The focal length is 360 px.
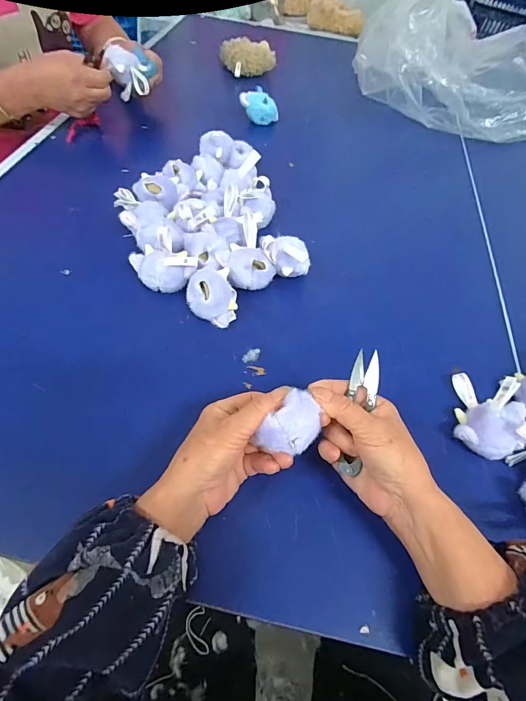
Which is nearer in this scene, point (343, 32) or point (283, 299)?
point (283, 299)

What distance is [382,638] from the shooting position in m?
0.28

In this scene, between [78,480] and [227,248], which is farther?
[227,248]

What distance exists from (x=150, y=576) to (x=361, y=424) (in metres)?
0.18

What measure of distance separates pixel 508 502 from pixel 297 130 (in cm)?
70.1

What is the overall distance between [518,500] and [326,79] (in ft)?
2.93

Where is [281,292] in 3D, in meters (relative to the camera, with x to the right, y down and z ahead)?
(0.024, -0.075, 0.468)

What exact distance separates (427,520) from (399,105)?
82.6cm

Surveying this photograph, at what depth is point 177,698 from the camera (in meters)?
0.34

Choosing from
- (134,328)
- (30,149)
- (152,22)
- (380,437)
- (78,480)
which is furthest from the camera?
(152,22)

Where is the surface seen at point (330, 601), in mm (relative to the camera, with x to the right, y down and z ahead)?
(53, 199, 288)

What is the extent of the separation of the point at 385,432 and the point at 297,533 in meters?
0.12

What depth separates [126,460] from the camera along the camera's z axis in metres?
0.34

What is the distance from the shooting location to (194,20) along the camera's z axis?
100.2 cm

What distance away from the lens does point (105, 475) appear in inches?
13.08

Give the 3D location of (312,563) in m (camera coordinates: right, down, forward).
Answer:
(0.041, 0.177, 0.302)

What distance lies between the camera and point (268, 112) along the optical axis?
69.2 cm

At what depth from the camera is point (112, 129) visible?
650 mm

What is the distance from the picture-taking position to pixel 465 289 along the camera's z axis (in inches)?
19.93

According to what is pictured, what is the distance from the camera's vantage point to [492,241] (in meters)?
0.56

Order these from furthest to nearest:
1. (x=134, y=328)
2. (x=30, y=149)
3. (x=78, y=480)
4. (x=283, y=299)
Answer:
(x=30, y=149) > (x=283, y=299) > (x=134, y=328) > (x=78, y=480)

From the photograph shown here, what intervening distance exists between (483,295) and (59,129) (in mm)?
735
